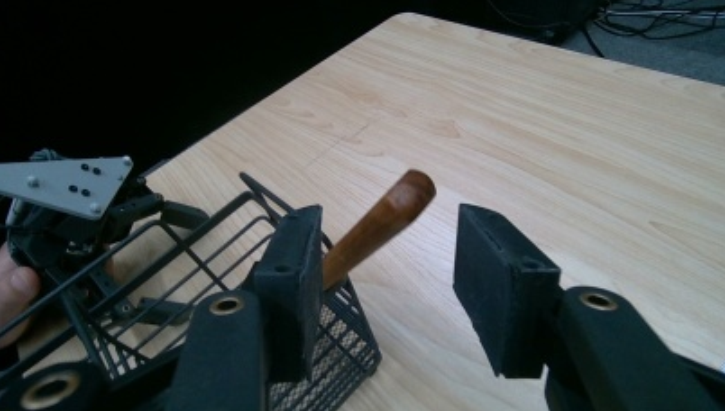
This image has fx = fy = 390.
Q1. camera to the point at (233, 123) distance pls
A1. The camera is 482 mm from the point at (233, 123).

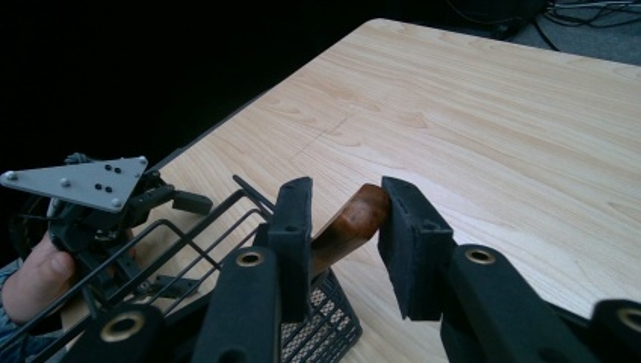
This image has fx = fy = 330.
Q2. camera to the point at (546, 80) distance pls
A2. The camera is 359 mm from the point at (546, 80).

